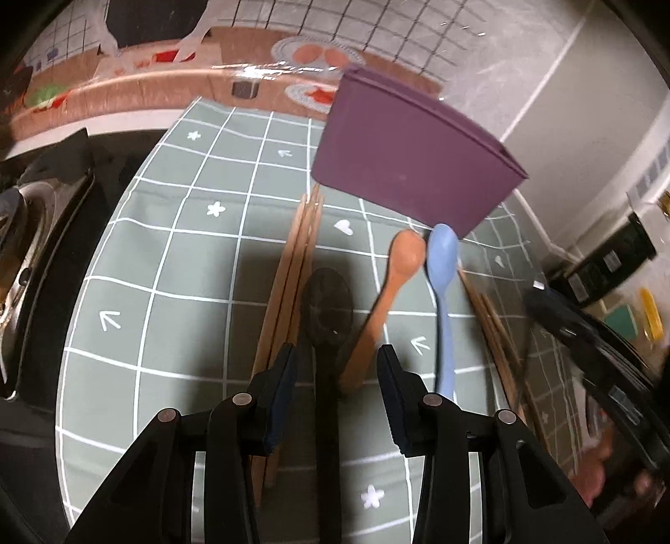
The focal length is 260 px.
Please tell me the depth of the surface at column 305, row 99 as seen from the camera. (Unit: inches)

10.3

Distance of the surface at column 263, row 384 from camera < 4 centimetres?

no

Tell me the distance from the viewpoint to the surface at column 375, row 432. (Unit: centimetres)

12.9

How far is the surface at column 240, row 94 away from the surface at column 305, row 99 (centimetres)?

8.3

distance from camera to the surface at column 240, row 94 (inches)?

9.5

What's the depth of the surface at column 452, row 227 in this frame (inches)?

9.6

